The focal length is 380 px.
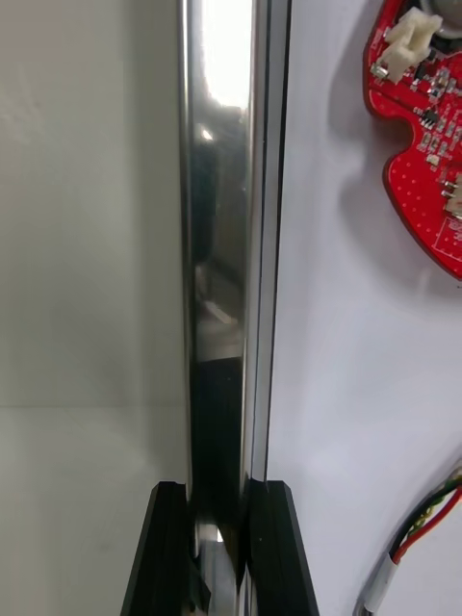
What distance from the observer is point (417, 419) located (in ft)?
0.376

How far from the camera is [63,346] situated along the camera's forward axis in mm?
94

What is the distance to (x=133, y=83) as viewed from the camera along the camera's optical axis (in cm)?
7.7

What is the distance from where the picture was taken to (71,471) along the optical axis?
10.7 cm

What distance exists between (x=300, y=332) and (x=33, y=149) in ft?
0.245

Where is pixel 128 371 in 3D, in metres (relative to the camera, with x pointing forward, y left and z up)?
(0.098, 0.024, -0.016)

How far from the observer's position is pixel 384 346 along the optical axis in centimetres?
10.4

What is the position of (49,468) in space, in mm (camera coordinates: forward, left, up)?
(106, 49, -45)

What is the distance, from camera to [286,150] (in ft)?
0.279

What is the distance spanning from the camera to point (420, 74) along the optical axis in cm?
7.5

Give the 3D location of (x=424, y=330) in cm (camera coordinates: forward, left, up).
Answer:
(10.4, -5.6, -0.6)

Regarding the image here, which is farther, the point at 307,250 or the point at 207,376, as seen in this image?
the point at 307,250

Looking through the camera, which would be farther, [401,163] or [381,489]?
[381,489]

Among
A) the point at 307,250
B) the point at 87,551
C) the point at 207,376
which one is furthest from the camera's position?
the point at 87,551

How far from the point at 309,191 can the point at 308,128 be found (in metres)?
0.013

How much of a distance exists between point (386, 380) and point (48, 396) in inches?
3.64

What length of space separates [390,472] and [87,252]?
0.368 feet

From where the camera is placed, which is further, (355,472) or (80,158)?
(355,472)

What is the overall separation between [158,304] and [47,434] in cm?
4.8

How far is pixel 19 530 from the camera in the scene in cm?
11.3

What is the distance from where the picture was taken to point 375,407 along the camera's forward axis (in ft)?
0.365

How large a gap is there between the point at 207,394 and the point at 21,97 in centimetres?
7.0

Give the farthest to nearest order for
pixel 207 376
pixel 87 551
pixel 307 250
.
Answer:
1. pixel 87 551
2. pixel 307 250
3. pixel 207 376
